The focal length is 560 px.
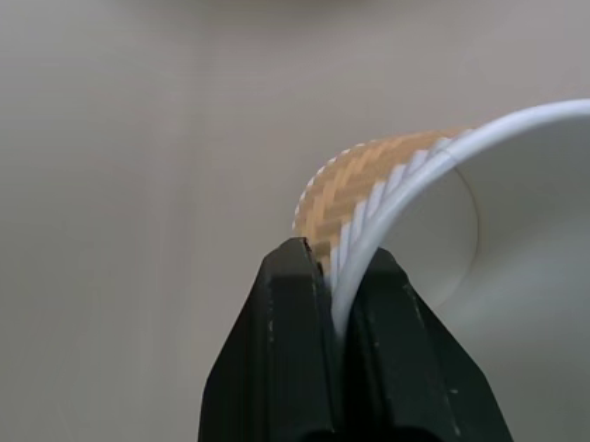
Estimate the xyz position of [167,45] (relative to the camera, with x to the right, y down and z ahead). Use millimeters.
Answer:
(-38, -53, 164)

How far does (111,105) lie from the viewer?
0.159 metres

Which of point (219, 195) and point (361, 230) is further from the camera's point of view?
point (219, 195)

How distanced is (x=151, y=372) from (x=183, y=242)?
3.9cm

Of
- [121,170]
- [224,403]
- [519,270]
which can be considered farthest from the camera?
[121,170]

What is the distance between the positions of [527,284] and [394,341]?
0.076 metres

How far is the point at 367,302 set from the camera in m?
0.068

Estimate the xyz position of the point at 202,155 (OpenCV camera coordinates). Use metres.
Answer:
(-0.028, -0.020, 0.166)

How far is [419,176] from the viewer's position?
2.70 inches

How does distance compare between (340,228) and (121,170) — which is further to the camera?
(121,170)

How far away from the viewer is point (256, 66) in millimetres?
172

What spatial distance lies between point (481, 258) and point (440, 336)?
82 mm

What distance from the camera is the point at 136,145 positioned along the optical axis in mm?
161

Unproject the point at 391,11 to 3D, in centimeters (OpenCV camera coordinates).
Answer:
(3.2, -7.0, 18.5)

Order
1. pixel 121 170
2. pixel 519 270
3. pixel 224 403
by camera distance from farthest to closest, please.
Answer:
pixel 121 170
pixel 519 270
pixel 224 403

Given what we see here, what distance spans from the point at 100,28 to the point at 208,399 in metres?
0.132

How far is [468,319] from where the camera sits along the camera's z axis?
0.147 metres

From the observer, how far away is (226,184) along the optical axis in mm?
169

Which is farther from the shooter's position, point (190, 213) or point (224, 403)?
point (190, 213)

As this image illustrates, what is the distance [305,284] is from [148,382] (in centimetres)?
10.9

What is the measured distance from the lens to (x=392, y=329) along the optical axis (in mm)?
66

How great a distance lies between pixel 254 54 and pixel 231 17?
0.53 inches

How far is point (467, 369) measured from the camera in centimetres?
6.5
